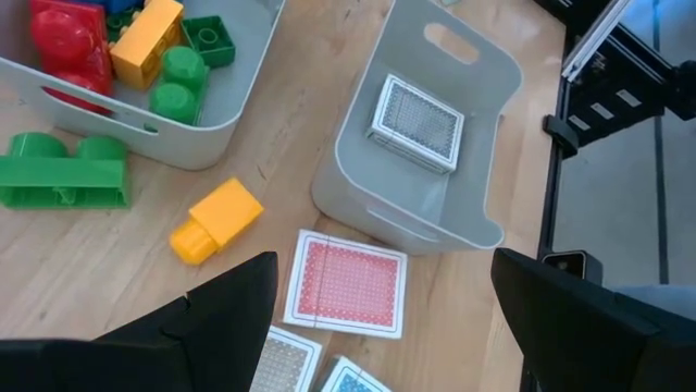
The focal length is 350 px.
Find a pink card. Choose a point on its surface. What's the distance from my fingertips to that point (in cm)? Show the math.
Where the fingertips would meet: at (383, 261), depth ≈ 11.0 cm
Pink card: at (346, 289), depth ≈ 25.7 cm
Ahead = object depth − fingertip depth = 25.7 − 11.0 = 14.7 cm
Right of the fingertips ≈ -1.3 cm
Down from the fingertips ≈ 4.6 cm
Total distance = √(ahead² + right² + down²) = √(14.7² + (-1.3)² + 4.6²) = 15.5 cm
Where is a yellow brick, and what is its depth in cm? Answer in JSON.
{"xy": [153, 33], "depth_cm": 24.1}
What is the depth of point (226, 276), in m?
0.086
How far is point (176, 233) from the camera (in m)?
0.217
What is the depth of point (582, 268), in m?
0.318
